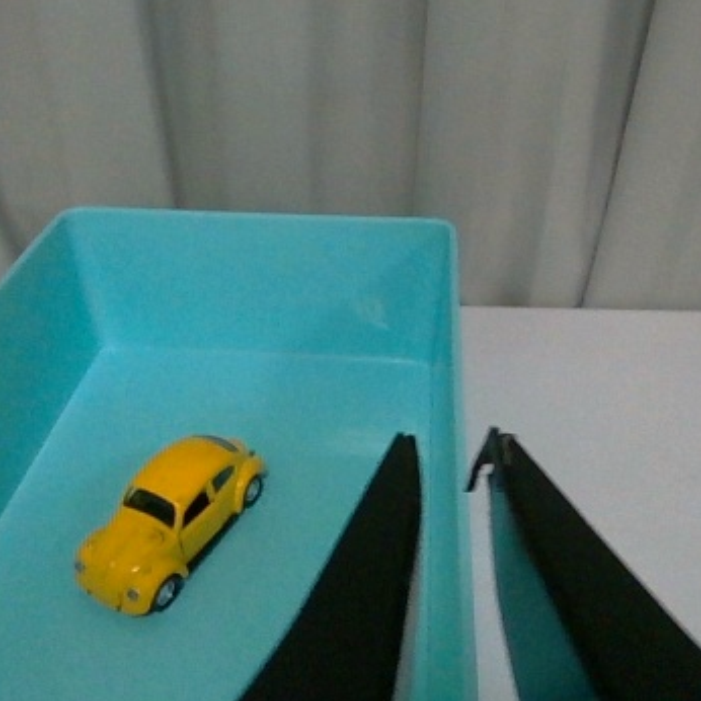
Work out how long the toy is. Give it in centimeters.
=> About 10cm
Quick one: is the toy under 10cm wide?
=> Yes
